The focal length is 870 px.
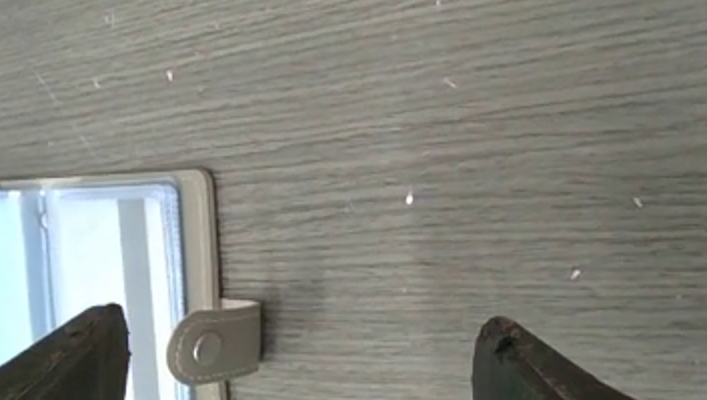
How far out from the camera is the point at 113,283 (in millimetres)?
288

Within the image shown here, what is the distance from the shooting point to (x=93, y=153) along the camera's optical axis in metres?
0.302

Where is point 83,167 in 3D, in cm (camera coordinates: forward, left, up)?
(30.5, 9.7, 1.2)

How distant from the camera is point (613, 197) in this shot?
211 mm

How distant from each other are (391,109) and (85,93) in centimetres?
12.2

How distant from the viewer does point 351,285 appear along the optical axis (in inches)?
9.86

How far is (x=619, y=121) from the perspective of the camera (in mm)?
209

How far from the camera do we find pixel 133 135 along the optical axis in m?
0.292

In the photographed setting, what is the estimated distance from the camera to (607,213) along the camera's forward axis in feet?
0.696

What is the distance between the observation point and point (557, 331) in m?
0.220

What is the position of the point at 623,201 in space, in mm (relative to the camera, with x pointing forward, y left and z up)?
(210, -64, 0)

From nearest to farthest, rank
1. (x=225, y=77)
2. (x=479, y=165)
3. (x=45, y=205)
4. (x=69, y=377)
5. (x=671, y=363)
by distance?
(x=69, y=377) < (x=671, y=363) < (x=479, y=165) < (x=225, y=77) < (x=45, y=205)

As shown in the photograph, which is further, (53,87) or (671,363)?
(53,87)

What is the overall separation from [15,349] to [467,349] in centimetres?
18.0

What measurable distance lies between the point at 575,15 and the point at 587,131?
0.028 metres

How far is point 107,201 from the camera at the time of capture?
28.7 centimetres

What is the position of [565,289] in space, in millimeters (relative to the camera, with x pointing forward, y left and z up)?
(218, -53, -22)

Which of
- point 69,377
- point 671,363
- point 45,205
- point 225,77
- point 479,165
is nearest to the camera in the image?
point 69,377

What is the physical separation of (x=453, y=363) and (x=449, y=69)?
7.9 centimetres

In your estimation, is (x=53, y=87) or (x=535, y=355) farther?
(x=53, y=87)

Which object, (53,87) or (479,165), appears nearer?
(479,165)

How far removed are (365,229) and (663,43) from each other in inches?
3.63
